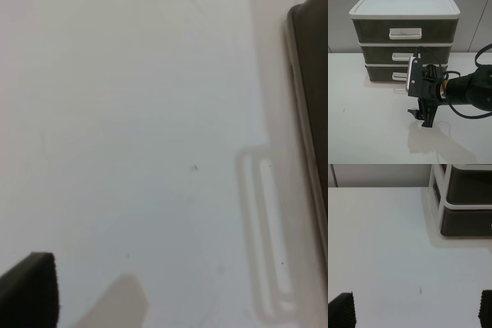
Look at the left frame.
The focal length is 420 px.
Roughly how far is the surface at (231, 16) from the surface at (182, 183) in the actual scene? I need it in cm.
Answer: 13.8 centimeters
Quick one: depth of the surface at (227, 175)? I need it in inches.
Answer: 11.0 inches
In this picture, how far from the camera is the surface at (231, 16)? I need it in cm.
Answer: 31.3 centimeters
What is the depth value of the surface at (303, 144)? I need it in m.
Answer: 0.316 meters
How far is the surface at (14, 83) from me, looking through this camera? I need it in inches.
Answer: 9.2 inches
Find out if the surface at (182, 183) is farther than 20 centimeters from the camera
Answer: yes
